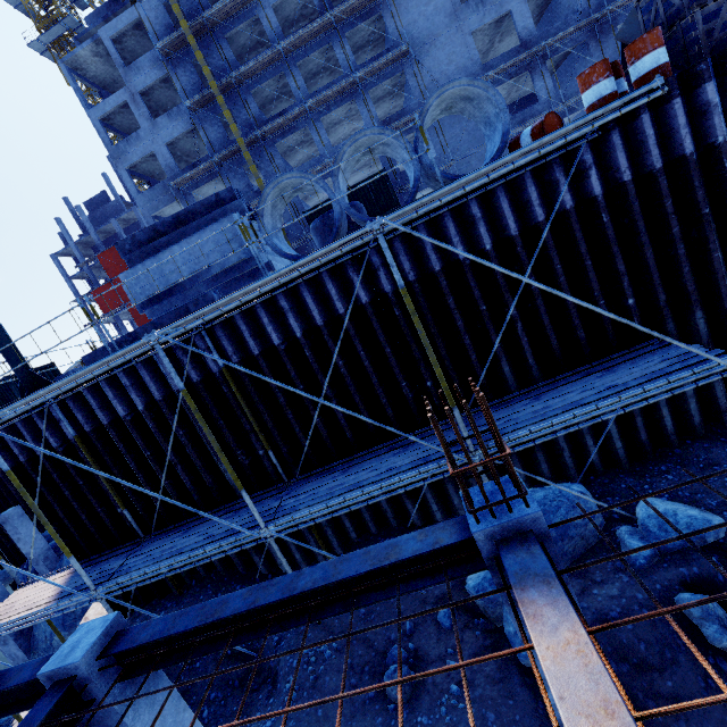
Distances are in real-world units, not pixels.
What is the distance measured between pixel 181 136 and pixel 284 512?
3422 cm

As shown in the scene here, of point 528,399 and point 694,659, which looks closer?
point 694,659

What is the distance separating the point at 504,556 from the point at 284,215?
101ft

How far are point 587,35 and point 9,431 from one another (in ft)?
123

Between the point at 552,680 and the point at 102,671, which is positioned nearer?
the point at 552,680

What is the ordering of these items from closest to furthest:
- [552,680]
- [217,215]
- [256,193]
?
[552,680]
[217,215]
[256,193]

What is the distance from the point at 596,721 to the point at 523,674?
4.14 metres

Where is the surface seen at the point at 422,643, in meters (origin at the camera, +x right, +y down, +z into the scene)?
(0.96, 4.59, 5.96)

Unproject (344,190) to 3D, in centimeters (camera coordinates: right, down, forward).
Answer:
(-41, -382, 801)

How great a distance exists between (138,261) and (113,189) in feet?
202

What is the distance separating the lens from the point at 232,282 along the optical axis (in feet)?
35.4

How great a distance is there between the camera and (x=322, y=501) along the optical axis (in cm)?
676

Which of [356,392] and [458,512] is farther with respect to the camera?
[458,512]

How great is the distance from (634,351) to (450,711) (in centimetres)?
678

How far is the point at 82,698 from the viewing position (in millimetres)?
4016

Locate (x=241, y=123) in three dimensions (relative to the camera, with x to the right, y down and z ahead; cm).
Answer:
(-946, -1861, 2816)

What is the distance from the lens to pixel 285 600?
381 cm

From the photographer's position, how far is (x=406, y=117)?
27.2 meters

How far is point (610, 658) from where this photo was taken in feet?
15.7

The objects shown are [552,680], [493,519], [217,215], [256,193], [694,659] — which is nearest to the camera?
[552,680]

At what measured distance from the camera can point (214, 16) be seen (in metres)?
25.7

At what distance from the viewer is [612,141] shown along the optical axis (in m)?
6.15

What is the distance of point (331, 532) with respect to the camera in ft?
27.8
